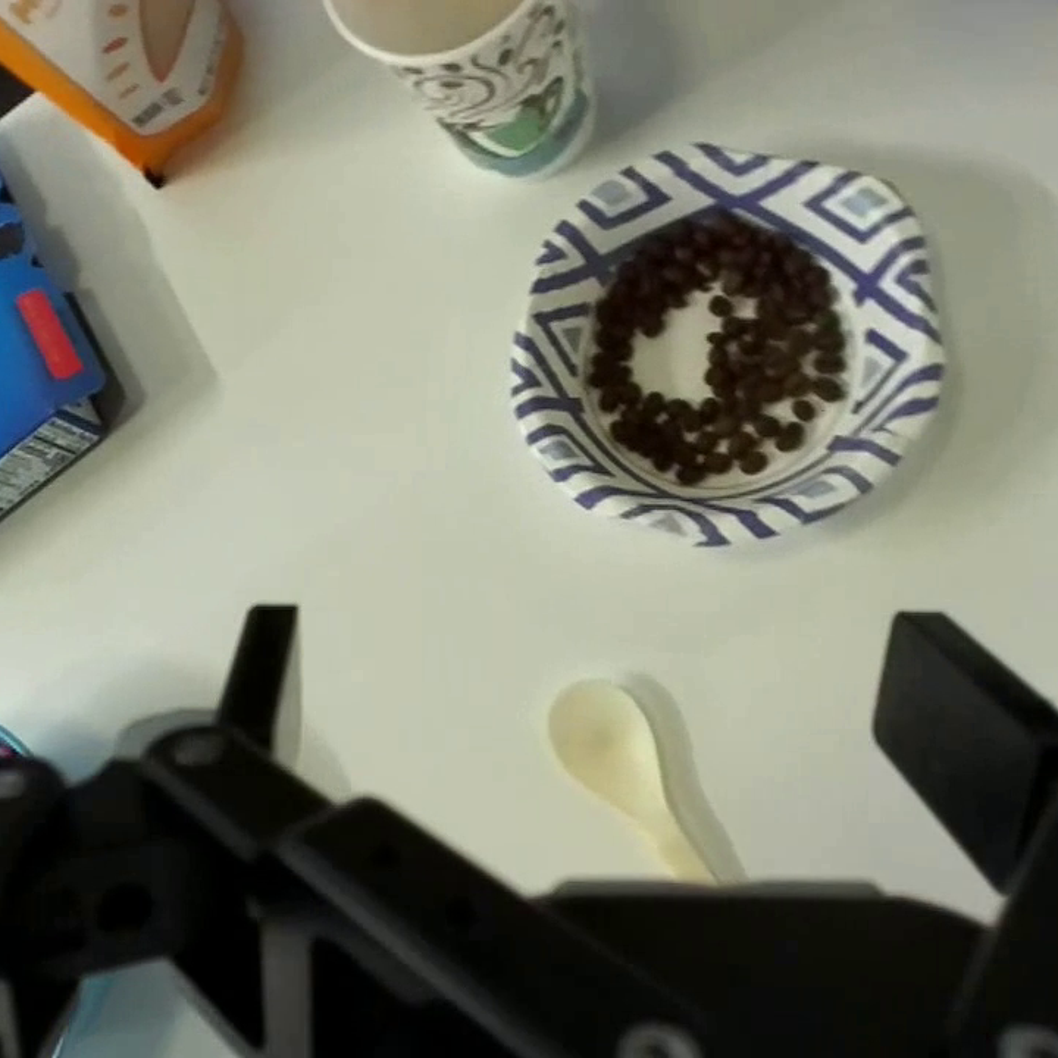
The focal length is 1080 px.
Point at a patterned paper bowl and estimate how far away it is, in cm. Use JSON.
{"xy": [841, 210], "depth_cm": 37.9}
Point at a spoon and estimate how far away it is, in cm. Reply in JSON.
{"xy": [600, 729], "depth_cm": 40.1}
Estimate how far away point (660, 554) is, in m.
0.406
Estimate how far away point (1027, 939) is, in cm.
8.0
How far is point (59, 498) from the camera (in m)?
0.513
